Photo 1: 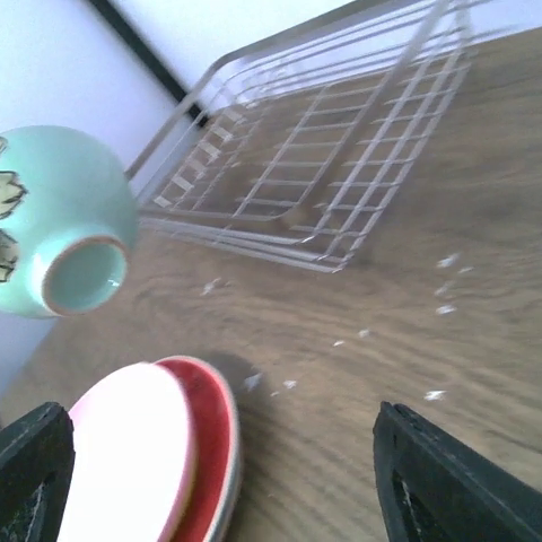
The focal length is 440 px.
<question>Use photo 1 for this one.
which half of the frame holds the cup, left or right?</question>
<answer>left</answer>
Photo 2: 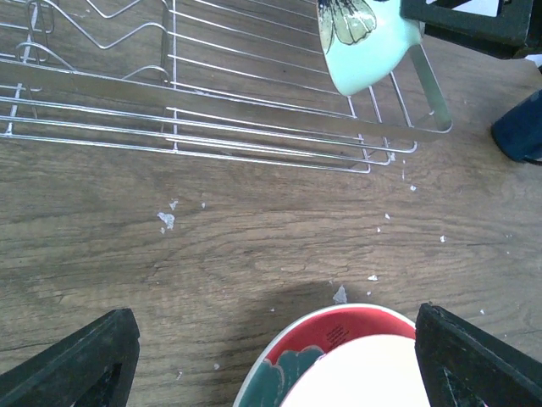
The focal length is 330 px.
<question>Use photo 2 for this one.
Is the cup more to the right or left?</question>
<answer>right</answer>
